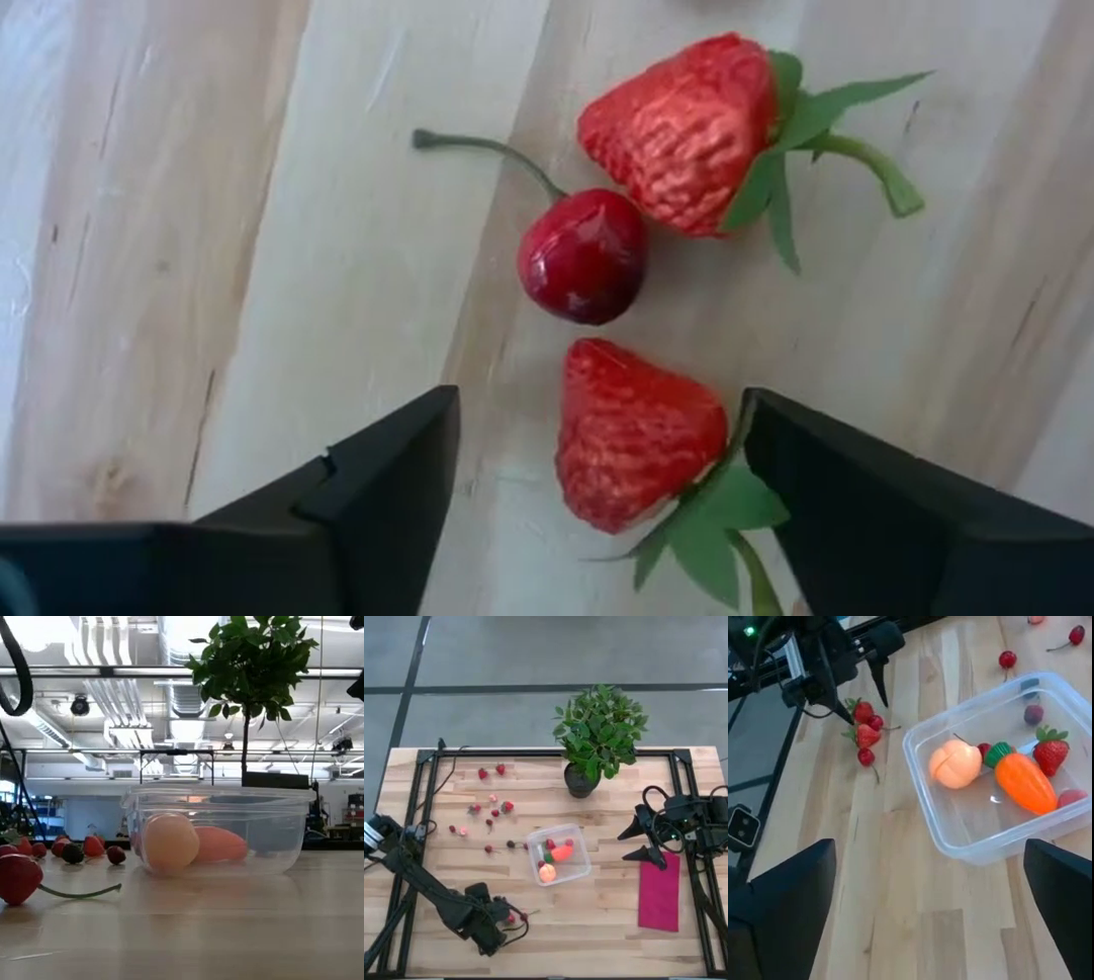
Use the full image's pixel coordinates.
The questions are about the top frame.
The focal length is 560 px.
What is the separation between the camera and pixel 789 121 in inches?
3.46

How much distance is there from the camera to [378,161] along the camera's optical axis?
112mm

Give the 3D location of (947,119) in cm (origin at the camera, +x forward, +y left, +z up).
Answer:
(11.0, -7.9, 3.9)

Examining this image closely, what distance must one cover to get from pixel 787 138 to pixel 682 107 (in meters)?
0.02

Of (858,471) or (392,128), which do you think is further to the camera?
(392,128)

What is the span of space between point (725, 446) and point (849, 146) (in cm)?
5.5

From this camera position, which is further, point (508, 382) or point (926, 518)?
point (508, 382)

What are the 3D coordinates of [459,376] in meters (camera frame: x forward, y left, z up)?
(0.120, 0.020, -0.013)

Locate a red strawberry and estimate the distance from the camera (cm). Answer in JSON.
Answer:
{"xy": [636, 434], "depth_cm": 9.4}

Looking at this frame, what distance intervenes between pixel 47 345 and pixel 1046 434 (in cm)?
22.0

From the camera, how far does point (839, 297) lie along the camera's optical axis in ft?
0.38

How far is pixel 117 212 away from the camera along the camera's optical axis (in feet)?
0.37

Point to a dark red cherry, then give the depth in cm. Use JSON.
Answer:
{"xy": [583, 256], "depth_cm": 9.8}

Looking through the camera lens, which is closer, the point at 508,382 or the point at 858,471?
the point at 858,471

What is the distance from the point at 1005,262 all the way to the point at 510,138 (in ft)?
0.35

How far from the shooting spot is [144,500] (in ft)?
0.41

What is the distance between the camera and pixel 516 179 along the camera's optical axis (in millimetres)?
112

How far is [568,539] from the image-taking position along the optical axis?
4.98 inches

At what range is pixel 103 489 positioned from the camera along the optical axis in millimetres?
125
